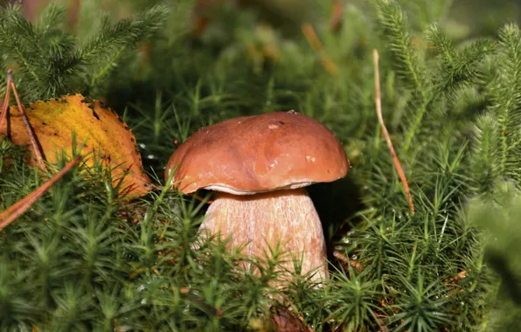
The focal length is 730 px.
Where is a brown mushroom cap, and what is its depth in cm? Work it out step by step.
Location: (258, 155)
Opposite edges: (167, 165), (342, 148)
Size in pixels = sqrt((342 - 167)^2 + (165 - 148)^2) = 176 px
True size: about 6.3 cm
Depth = focal length * true size / size in pixels = 730 * 6.3 / 176 = 26.1 cm
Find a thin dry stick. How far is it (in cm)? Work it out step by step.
Location: (385, 128)
Opposite edges: (372, 51), (413, 214)
Size in pixels = sqrt((413 - 372)^2 + (214 - 51)^2) = 168 px
True size: about 6.8 cm
Depth = focal length * true size / size in pixels = 730 * 6.8 / 168 = 29.5 cm
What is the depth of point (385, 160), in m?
0.331
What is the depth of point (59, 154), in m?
0.266
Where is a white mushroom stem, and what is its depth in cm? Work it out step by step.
Location: (272, 225)
Opposite edges: (210, 205), (324, 244)
Size in pixels = sqrt((324 - 210)^2 + (244 - 205)^2) = 120 px
True size: about 4.6 cm
Depth = focal length * true size / size in pixels = 730 * 4.6 / 120 = 28.0 cm
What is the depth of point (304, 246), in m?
0.275
